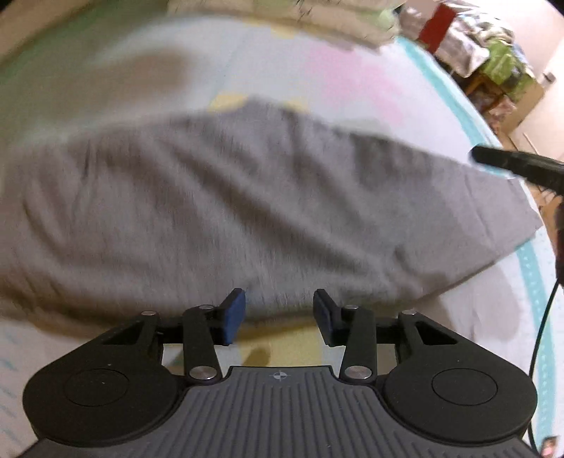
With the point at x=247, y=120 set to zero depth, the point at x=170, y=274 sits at -3.1 inches.
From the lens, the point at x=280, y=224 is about 7.9 inches away.
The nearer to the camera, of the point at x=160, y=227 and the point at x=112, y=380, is the point at x=112, y=380.
